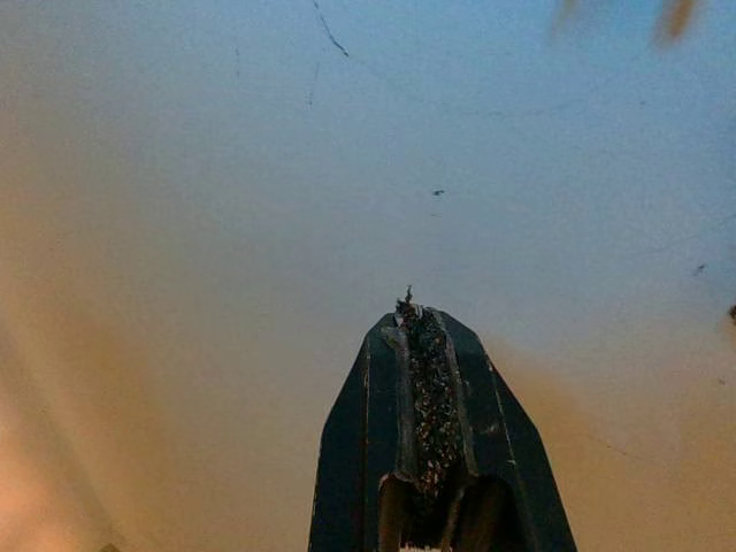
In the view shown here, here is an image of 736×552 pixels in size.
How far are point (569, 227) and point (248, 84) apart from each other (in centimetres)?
11.6

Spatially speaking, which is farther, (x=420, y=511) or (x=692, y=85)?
(x=692, y=85)

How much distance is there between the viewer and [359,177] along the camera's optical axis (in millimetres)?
148

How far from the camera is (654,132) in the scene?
0.324ft

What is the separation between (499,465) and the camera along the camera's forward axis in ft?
0.222

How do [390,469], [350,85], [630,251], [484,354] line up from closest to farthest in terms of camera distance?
[390,469] → [484,354] → [630,251] → [350,85]

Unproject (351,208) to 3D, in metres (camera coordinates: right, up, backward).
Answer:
(-0.006, 0.020, -0.153)

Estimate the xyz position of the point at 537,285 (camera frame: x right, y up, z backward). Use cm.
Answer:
(4.5, -0.4, -12.4)

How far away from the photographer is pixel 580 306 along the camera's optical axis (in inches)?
4.71

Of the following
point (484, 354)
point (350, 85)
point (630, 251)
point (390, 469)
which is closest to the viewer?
point (390, 469)

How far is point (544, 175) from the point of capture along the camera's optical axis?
0.376ft

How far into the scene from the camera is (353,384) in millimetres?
82

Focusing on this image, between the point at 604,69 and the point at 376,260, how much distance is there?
0.082 meters

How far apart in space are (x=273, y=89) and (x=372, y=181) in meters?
0.048

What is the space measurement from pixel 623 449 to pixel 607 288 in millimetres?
44

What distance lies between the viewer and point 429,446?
2.80 inches

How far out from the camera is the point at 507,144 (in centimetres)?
11.7

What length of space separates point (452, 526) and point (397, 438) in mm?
16

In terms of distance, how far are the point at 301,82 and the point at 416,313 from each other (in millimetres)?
89

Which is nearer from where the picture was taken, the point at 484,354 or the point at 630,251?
the point at 484,354

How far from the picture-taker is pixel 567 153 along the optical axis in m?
0.110

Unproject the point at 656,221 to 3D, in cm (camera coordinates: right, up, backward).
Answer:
(6.5, 1.1, -10.4)

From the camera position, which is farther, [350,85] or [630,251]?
[350,85]
